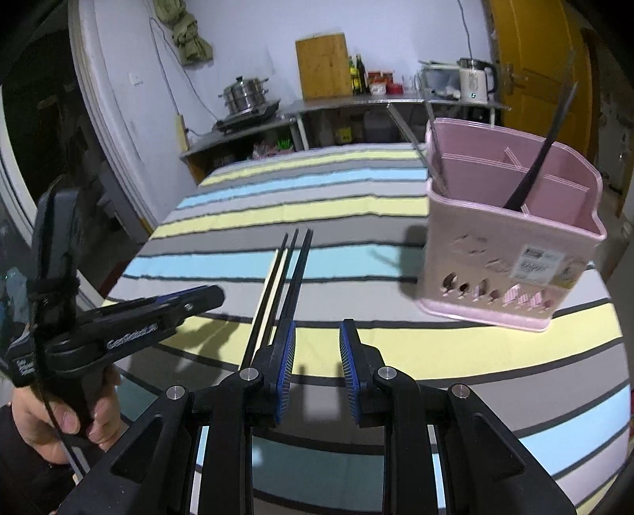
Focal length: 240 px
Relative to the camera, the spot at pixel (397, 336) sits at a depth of 19 cm.
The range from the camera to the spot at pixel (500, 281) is 14 cm.
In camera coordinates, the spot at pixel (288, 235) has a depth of 32 cm.
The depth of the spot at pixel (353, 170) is 41 cm.
